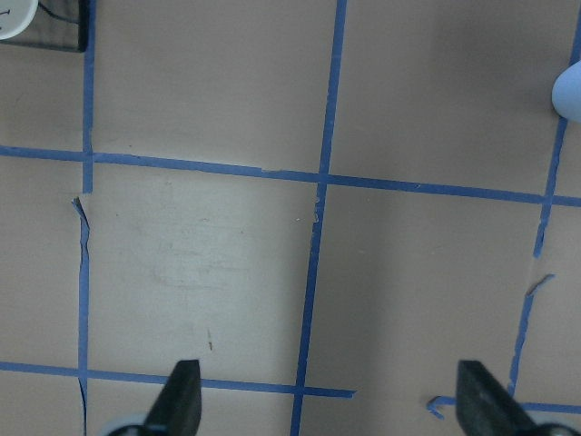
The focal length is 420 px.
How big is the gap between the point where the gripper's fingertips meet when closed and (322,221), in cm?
29.1

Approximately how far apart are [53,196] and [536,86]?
50.8cm

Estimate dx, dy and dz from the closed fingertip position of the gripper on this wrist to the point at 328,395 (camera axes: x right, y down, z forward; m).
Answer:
(0.027, 0.142, 0.317)

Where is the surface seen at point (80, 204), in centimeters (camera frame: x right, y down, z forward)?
(-22.0, -1.6, 43.7)

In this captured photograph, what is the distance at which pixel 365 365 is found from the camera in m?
0.472

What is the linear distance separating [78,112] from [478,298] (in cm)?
46.4

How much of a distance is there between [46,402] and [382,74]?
51.0cm

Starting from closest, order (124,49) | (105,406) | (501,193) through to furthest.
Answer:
1. (124,49)
2. (501,193)
3. (105,406)

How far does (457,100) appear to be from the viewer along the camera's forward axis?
0.428 meters

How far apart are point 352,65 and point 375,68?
0.075 feet

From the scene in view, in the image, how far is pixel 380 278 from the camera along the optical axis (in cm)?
45.7

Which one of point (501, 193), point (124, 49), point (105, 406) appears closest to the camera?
point (124, 49)

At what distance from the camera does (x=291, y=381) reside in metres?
0.474

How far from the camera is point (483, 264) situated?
1.499 feet

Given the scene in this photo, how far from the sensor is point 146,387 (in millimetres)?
471

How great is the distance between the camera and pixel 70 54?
1.354ft

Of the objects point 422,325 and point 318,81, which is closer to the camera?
point 318,81

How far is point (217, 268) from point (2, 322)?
0.794 feet

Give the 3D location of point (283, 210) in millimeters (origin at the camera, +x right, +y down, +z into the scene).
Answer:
(-10, -10, 442)

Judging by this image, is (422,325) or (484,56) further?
(422,325)

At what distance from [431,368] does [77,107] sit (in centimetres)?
46.8

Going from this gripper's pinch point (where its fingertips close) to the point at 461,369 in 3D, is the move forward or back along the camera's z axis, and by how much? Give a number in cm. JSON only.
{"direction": "back", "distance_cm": 1.9}

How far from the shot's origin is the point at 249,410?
478mm

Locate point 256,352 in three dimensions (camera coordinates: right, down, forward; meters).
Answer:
(-0.040, 0.148, 0.467)

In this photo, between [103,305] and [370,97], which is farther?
[103,305]

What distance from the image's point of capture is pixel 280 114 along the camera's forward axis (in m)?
0.427

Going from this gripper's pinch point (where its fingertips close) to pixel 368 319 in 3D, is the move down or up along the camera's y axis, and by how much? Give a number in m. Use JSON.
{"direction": "down", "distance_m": 0.052}
